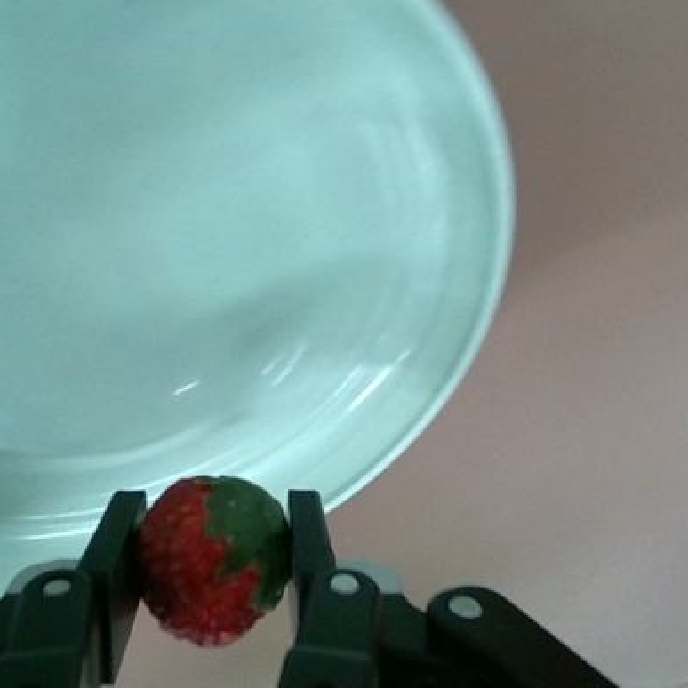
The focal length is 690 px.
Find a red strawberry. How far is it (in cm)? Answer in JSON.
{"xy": [201, 568], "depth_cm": 12.9}
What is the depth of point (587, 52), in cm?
16.3
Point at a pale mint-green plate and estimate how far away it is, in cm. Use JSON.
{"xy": [38, 189], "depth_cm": 14.3}
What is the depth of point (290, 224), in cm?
16.3
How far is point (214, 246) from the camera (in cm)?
16.2
